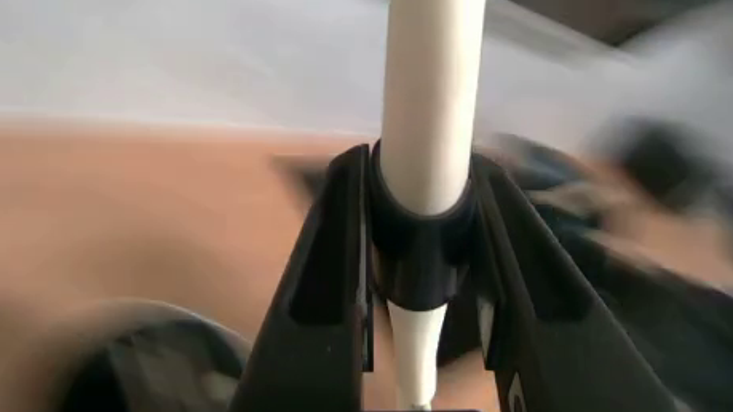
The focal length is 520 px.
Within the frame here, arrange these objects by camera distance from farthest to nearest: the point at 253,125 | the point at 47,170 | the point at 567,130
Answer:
the point at 567,130, the point at 253,125, the point at 47,170

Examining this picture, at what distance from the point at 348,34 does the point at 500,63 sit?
0.38m

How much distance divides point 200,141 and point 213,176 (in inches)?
3.14

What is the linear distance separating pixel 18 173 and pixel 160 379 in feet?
1.44

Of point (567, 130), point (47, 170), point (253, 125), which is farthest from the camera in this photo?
point (567, 130)

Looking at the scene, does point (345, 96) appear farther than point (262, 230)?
Yes

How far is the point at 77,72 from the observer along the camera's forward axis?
2.131ft

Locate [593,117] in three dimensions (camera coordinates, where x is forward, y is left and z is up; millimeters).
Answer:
(1414, -626, 245)

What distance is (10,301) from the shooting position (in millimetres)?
509

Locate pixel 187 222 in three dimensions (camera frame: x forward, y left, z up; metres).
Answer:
(0.694, 0.236, -0.022)

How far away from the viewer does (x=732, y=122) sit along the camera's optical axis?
1.31 metres

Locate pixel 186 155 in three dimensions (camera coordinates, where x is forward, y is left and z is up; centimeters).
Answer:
(78.7, 27.1, 7.6)

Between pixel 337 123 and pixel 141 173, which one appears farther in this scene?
pixel 337 123

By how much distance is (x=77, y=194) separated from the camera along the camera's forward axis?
63.9 centimetres

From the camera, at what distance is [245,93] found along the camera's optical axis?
80.4cm

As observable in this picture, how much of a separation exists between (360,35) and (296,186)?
26.5 centimetres

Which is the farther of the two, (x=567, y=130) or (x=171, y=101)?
(x=567, y=130)

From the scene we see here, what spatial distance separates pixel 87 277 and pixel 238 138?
37.0 centimetres

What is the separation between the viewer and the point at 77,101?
0.68m

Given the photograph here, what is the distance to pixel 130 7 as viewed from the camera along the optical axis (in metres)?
0.62

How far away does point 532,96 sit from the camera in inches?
47.85

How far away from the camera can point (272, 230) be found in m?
0.76

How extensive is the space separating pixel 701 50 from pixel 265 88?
46.15 inches
